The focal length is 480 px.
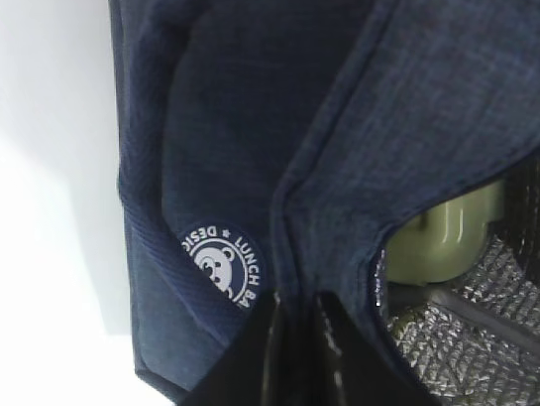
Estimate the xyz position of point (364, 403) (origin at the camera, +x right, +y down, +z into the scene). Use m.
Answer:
(0.014, 0.030, 0.072)

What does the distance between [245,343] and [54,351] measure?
14.5 cm

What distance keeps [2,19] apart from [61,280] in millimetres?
98

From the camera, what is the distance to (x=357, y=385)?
3.03 inches

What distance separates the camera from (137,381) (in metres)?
0.220

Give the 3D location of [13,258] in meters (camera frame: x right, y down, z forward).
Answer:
(-0.097, 0.021, 0.191)

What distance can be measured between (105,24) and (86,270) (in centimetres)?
9.6

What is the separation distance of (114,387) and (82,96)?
0.405ft

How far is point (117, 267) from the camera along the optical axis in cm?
20.6

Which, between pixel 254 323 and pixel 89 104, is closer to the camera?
pixel 254 323

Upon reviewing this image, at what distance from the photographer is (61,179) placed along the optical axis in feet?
0.628

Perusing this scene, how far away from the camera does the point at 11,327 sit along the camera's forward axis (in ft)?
0.644

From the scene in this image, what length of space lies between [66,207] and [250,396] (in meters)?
0.145

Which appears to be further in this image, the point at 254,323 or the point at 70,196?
the point at 70,196

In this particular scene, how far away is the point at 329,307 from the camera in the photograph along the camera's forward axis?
4.15 inches

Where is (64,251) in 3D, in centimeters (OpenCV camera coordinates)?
(-8.1, 1.9, 19.7)

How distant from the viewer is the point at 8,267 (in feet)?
0.628

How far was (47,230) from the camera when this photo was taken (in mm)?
194

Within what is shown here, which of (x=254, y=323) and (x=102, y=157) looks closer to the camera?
(x=254, y=323)

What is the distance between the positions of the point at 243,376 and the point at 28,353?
15.5 centimetres

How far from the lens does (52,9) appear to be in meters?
0.179
